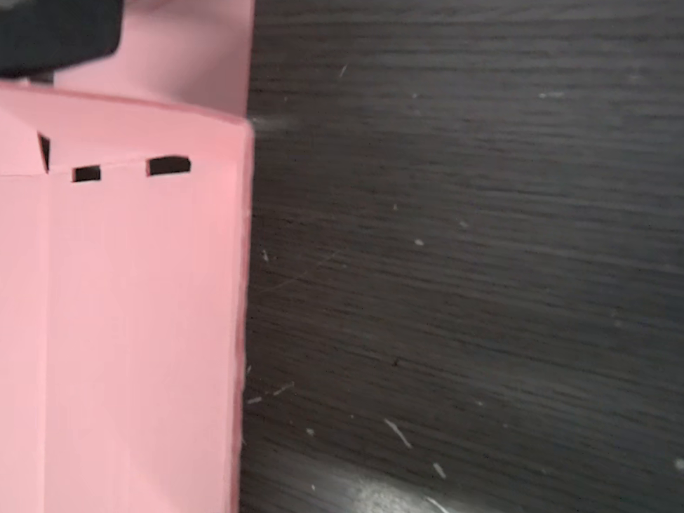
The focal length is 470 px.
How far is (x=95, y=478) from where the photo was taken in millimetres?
125

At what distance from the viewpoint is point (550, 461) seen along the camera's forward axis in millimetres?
133

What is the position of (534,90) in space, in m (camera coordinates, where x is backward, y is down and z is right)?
(-0.134, -0.039, 0.046)

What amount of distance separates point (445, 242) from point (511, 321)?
0.081 feet

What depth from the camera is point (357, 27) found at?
5.56 inches

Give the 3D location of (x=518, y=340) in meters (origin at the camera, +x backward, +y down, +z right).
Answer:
(-0.134, 0.021, 0.043)

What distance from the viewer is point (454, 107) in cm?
13.7

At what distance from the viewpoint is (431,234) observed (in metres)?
0.138

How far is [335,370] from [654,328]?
76 millimetres

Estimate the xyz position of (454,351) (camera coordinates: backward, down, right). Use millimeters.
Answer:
(-137, 25, 28)

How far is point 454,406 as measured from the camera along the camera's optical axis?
13.7 centimetres

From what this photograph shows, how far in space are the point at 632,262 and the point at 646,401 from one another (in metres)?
0.031

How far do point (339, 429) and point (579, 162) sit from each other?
0.298 feet

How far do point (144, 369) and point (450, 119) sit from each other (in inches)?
4.07

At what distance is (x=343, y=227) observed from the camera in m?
0.143

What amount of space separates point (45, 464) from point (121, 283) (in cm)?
6.6

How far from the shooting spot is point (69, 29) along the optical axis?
7.3 centimetres

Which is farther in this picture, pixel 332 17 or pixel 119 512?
pixel 332 17

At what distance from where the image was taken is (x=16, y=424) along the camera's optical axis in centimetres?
13.8

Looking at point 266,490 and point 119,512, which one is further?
point 266,490
